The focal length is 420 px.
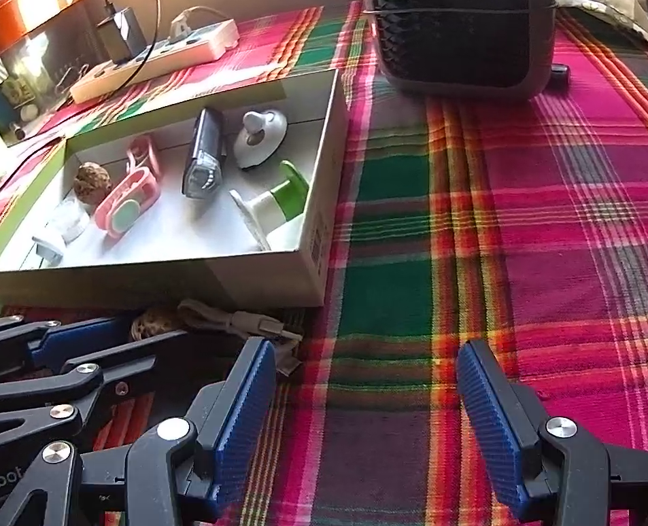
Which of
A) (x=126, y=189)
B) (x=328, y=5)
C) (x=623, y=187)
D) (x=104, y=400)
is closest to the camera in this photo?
(x=104, y=400)

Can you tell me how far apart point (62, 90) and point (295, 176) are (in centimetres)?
63.4

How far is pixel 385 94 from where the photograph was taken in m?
0.27

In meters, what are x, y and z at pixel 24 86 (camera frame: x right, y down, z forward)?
(-0.509, -0.280, 0.520)

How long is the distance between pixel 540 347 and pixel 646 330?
0.04 meters

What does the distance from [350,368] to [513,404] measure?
0.244 feet

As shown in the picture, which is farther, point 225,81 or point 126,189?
point 225,81

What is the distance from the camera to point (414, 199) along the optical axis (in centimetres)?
19.6

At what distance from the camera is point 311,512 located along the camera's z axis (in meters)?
0.12

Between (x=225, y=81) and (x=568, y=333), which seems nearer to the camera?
(x=568, y=333)

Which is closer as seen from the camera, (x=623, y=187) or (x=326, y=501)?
(x=326, y=501)

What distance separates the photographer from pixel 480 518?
10.4 cm

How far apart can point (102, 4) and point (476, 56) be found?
27.02 inches

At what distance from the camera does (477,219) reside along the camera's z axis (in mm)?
177

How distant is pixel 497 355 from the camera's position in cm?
13.7

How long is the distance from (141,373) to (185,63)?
40.9 cm

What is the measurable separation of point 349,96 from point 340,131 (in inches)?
2.71

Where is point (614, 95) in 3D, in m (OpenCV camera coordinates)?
(0.195, -0.113, 0.217)

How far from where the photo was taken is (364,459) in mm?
127

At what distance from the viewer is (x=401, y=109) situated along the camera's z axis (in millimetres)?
250

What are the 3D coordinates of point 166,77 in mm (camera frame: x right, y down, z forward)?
(-187, -212, 429)

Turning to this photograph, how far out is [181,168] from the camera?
26.8 cm

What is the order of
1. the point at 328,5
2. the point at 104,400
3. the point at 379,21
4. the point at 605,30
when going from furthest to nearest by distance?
the point at 328,5, the point at 605,30, the point at 379,21, the point at 104,400
